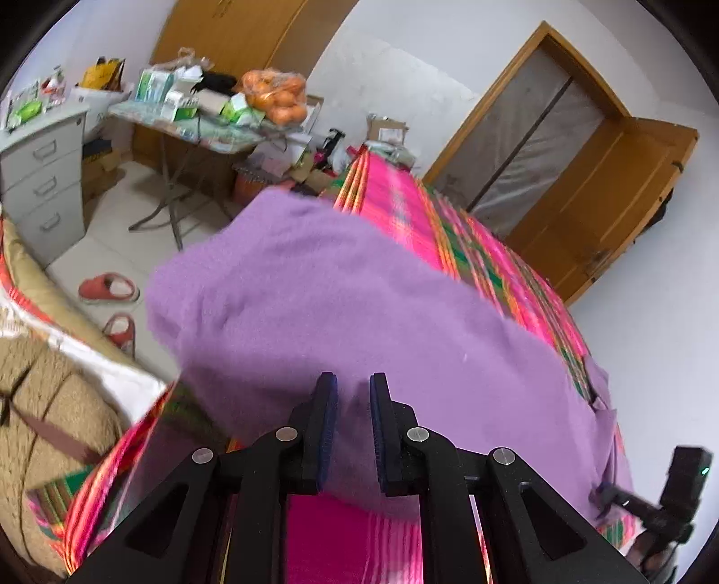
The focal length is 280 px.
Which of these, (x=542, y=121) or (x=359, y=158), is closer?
(x=359, y=158)

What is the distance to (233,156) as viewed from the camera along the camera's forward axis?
115.8 centimetres

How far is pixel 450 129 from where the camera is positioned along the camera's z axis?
1.334 metres

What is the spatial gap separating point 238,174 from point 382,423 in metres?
1.550

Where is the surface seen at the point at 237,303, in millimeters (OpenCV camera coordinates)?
(-53, -2, 115)

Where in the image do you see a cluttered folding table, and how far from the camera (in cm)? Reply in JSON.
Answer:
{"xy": [197, 121], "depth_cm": 56.8}

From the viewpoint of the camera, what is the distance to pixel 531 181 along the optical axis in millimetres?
1623

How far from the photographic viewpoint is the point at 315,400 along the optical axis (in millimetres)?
90

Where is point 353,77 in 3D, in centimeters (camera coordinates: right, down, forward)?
(-2.7, -136.7, 122.1)

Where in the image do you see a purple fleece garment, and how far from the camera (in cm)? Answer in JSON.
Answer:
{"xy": [342, 297], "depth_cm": 14.6}

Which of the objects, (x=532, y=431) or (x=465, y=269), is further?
(x=465, y=269)

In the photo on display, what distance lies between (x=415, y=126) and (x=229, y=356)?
1720 millimetres

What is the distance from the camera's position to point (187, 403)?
9.7 centimetres

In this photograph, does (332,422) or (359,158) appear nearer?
(332,422)

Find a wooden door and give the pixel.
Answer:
[598,202]

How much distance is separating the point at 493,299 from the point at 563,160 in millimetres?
2070

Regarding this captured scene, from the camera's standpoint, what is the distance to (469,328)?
20.3cm

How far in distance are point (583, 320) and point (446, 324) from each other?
1481 mm

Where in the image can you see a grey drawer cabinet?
(42, 179)

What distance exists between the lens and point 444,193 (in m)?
1.841

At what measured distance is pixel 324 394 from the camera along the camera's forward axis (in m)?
0.093
